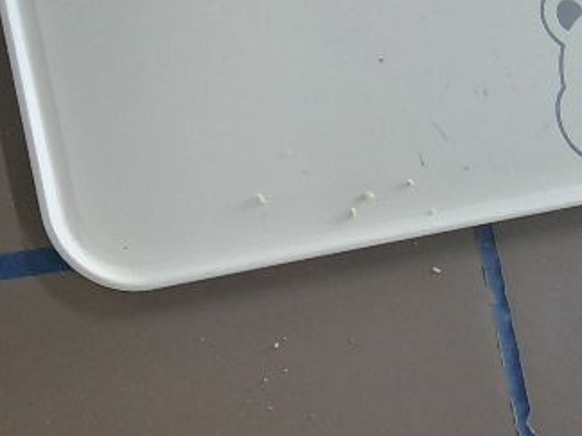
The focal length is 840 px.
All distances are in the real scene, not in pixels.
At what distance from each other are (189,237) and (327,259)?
62mm

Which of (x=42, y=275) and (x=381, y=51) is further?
(x=381, y=51)

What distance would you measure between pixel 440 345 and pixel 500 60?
0.141 metres

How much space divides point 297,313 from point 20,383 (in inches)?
4.51

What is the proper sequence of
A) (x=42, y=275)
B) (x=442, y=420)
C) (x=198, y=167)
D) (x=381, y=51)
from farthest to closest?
(x=381, y=51) > (x=442, y=420) > (x=198, y=167) > (x=42, y=275)

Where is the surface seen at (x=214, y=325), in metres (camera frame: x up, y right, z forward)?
(-0.043, -0.030, 0.330)

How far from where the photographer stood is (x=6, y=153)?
1.018 ft

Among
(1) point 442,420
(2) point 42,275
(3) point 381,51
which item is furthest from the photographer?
(3) point 381,51

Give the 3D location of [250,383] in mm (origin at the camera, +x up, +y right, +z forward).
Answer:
(-66, -16, 331)

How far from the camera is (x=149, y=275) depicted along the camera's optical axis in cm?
31.8

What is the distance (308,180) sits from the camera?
0.358 m

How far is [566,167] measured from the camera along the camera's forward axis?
414 mm

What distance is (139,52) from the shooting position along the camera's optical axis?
1.112ft

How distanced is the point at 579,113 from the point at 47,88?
25.5cm

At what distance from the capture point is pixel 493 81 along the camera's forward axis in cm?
40.7

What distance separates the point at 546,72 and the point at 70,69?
230mm

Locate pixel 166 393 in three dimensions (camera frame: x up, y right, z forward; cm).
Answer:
(-6.8, -4.8, 31.7)

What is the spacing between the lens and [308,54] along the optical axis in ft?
1.214

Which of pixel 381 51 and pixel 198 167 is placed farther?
pixel 381 51

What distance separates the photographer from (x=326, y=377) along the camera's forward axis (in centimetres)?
34.5

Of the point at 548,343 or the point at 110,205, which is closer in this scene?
the point at 110,205

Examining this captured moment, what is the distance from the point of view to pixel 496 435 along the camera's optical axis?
1.219 ft

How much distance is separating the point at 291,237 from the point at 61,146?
3.94 inches
